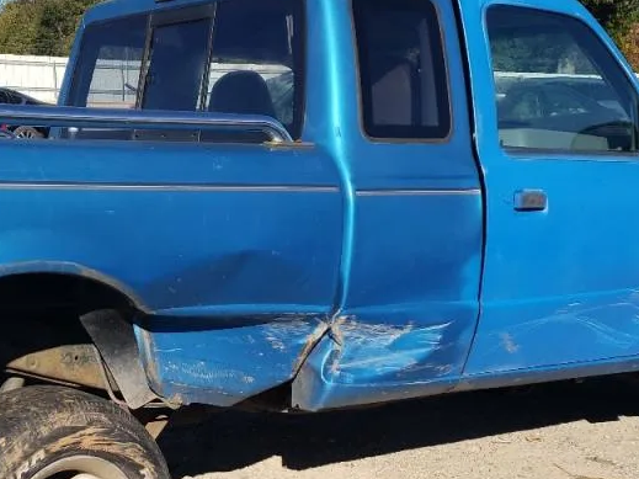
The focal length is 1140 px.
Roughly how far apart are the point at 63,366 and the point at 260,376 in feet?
2.08

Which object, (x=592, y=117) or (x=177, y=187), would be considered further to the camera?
(x=592, y=117)

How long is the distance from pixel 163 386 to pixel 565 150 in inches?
81.9

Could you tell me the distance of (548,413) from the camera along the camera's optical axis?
21.0 feet

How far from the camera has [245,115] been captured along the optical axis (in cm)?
401

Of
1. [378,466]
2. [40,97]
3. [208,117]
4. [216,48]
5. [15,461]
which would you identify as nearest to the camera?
[15,461]

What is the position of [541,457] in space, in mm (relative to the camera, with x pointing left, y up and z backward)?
(-1031, -1034, -5556)

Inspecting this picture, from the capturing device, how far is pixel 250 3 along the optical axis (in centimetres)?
423

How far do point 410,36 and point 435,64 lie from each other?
0.14 meters

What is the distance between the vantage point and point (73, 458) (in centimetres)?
314

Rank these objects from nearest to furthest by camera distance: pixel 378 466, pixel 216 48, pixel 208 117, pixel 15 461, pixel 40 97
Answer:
pixel 15 461 → pixel 208 117 → pixel 216 48 → pixel 378 466 → pixel 40 97

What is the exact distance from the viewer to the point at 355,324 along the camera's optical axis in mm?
3847

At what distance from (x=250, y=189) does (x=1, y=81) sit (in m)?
32.7

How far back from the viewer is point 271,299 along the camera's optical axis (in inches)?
141

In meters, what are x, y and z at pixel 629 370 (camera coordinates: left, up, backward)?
(-1.27, -0.55, -5.00)

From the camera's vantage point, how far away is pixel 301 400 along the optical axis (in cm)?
385

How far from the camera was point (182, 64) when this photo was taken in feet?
14.8

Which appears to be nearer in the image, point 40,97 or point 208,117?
point 208,117

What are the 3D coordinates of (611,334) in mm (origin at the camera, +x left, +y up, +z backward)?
(-1150, -388, -4803)

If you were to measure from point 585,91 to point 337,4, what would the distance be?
4.56 ft

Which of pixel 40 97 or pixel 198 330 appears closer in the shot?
pixel 198 330

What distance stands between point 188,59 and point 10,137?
1374 mm

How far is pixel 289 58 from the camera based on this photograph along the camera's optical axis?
13.2 feet
